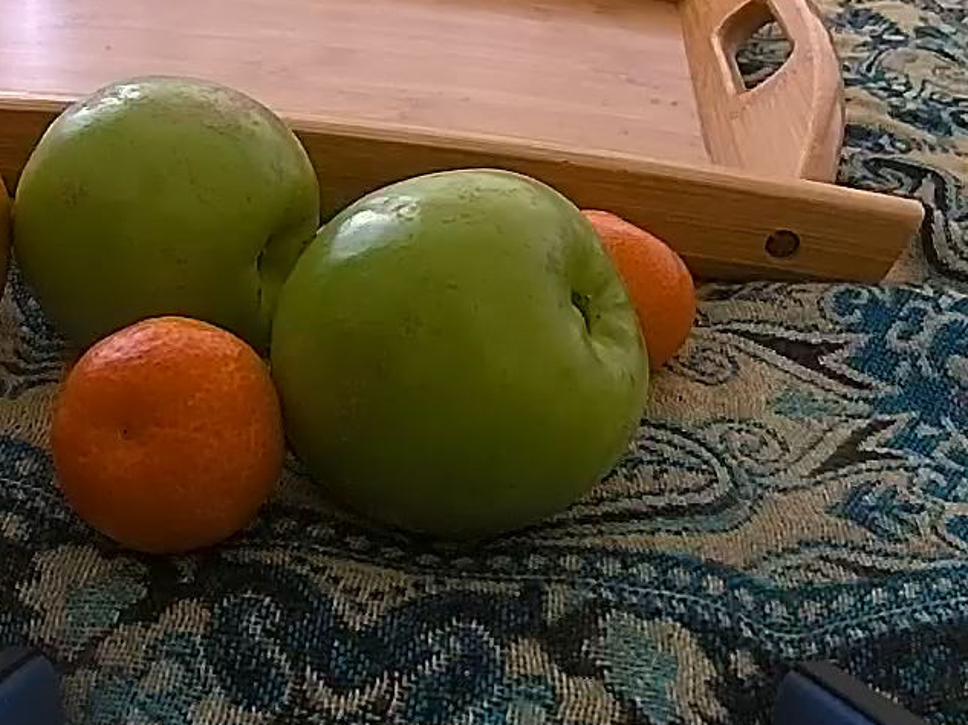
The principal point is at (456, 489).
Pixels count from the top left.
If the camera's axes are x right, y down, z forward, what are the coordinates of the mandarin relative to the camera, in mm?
-36, 4, 160
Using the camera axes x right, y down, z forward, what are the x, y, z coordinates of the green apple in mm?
-44, -29, 192
